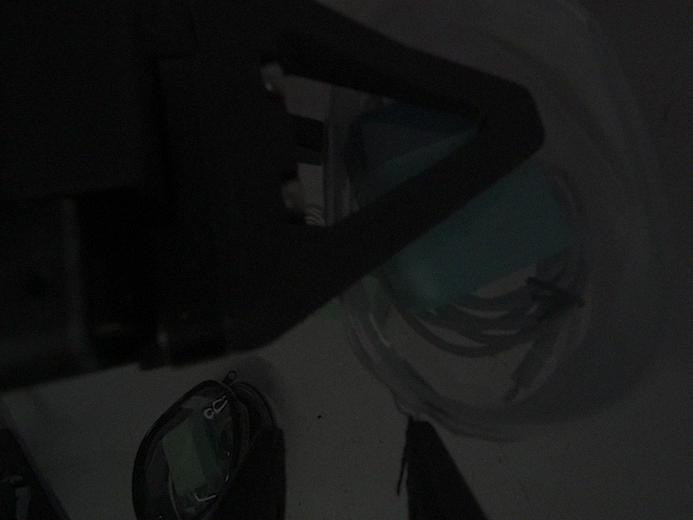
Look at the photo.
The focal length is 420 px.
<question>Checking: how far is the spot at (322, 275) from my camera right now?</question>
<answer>2.7 in</answer>
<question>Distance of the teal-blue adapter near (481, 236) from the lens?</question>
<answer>4.0 in</answer>
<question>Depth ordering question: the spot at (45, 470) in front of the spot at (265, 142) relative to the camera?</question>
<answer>no</answer>
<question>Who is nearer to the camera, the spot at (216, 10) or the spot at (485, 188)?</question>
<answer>the spot at (216, 10)</answer>
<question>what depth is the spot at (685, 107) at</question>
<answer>8.6 in</answer>
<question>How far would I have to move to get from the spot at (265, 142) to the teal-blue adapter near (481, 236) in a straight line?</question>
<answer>2.2 in</answer>
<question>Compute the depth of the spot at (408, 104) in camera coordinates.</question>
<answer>3.6 in</answer>
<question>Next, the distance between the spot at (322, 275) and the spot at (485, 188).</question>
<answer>1.6 in</answer>
